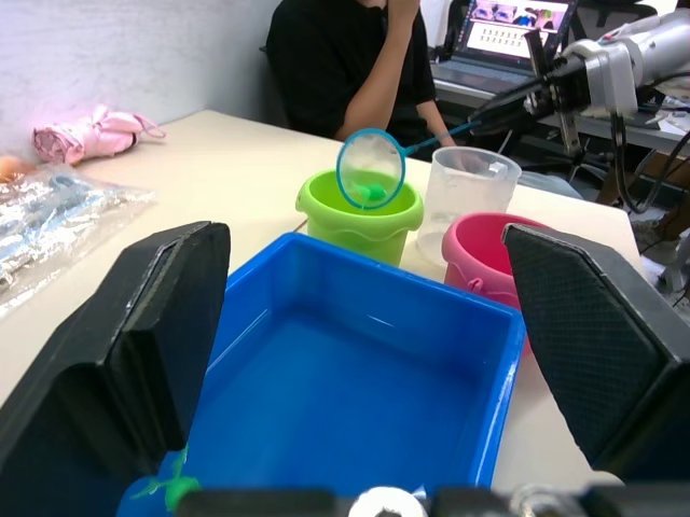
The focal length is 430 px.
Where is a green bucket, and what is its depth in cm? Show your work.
Position in the image: (374, 234)
Edges: (301, 189), (415, 230)
Size in pixels = sqrt((415 - 301)^2 + (230 - 189)^2) = 121 px
Physical size ≈ 10.9 cm
Distance = focal length * physical size / size in pixels = 430 * 10.9 / 121 = 38.7 cm
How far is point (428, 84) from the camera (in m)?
1.137
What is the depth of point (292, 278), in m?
0.358
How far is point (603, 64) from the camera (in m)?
0.346
